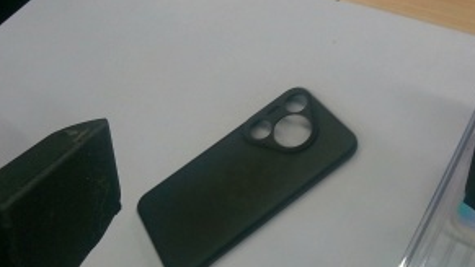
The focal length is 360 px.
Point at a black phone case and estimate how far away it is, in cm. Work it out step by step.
Pixel: (203, 209)
Edge pixels: (155, 246), (332, 114)
Size in pixels = sqrt((332 - 155)**2 + (246 - 114)**2) = 221 px
True size ~ 16.1 cm
Distance = focal length * true size / size in pixels = 360 * 16.1 / 221 = 26.2 cm
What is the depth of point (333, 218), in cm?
24.0
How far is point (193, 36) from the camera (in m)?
0.371
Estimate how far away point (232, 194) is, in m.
0.257
